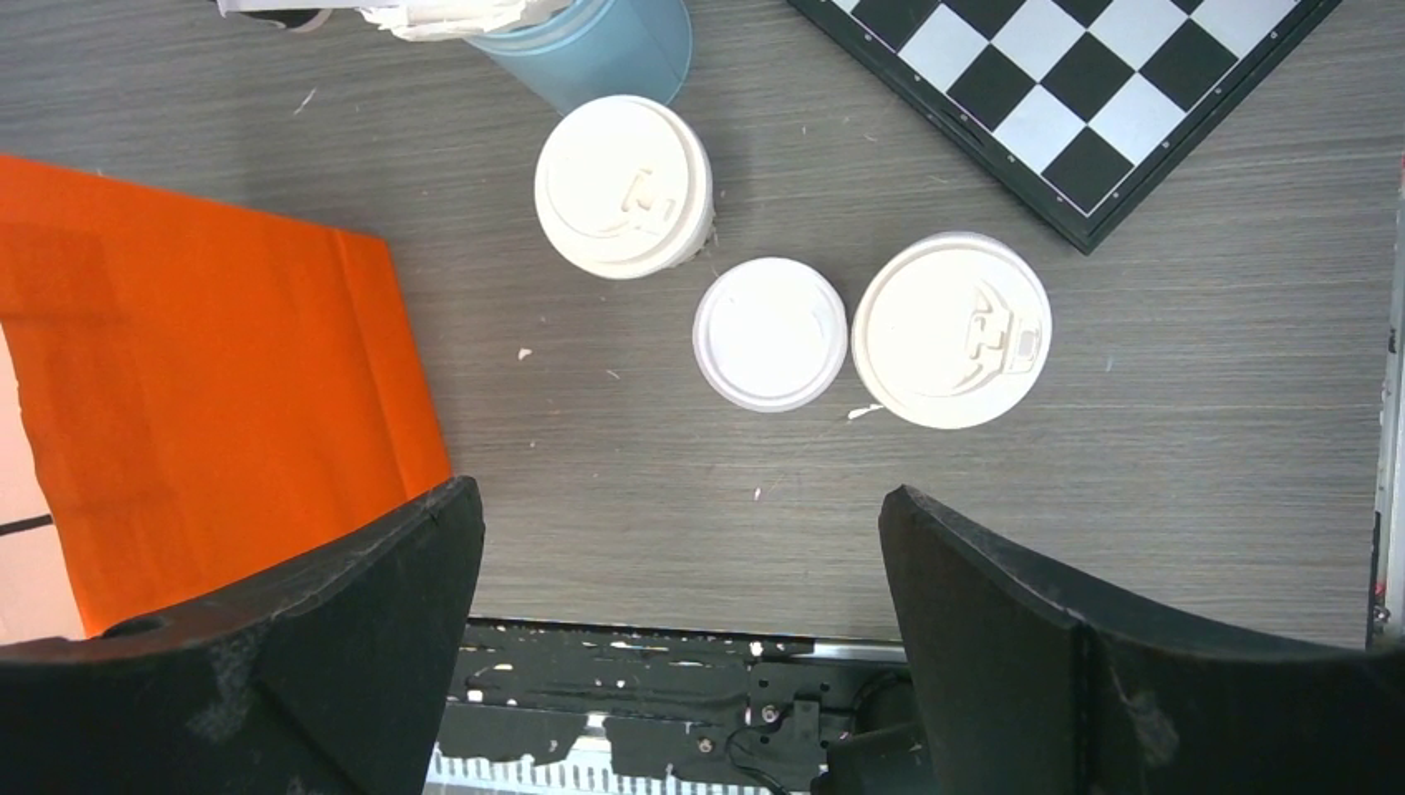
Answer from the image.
How wide is the round white plastic lid seen at (953, 318), so I know how far to open the claw? [centimetres] 8.8 centimetres
Estimate the real-world distance between the white cup seen at (622, 166) and the orange bag seen at (231, 426). [centimetres] 22.5 centimetres
How wide should I open the fingers to get around the white cup seen at (622, 166)? [centimetres] 9.0 centimetres
How far away does the white cup seen at (622, 166) sit from the point where this was shot? [centimetres] 34.9 centimetres
